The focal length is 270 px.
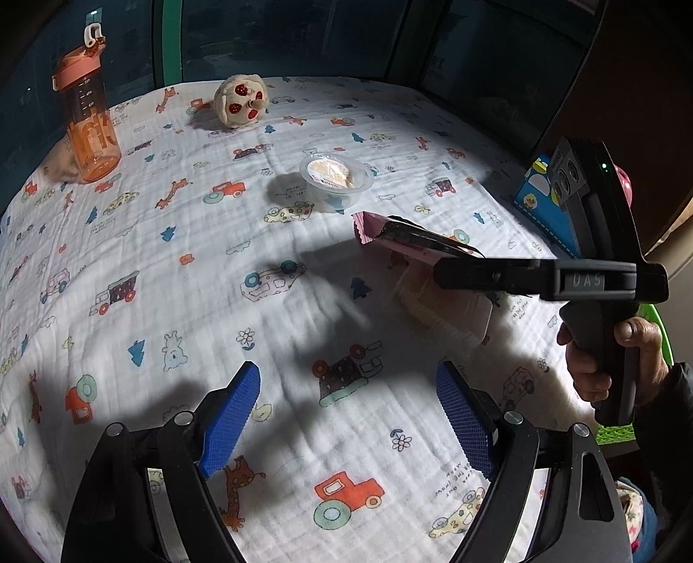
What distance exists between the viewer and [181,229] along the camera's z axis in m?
0.206

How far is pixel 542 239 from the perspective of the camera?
0.302 metres

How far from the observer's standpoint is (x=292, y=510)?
0.115 metres

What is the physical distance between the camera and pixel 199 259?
0.636 ft

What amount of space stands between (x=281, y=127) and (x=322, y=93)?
0.209 meters

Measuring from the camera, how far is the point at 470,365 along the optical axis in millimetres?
186

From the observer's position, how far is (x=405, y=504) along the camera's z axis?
12.5 centimetres

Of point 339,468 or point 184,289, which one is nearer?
point 339,468

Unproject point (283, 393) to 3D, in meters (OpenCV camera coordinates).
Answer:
(-0.038, 0.061, 0.154)

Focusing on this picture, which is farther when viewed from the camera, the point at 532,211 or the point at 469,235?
the point at 532,211

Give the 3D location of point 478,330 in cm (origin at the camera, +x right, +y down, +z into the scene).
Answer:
(9.2, 2.5, 16.8)

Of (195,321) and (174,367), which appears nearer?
(174,367)

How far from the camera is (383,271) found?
218mm

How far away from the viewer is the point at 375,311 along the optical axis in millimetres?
196

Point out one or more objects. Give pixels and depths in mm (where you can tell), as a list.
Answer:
- orange water bottle (89, 126)
- blue picture book (544, 204): 290 mm
- wrapper (403, 241): 163 mm
- printed lid (336, 176): 246 mm
- plush toy (241, 102): 276 mm
- green basket (613, 435)

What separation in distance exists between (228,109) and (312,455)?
0.413 meters

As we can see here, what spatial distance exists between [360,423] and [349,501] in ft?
0.171

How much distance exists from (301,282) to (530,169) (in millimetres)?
343
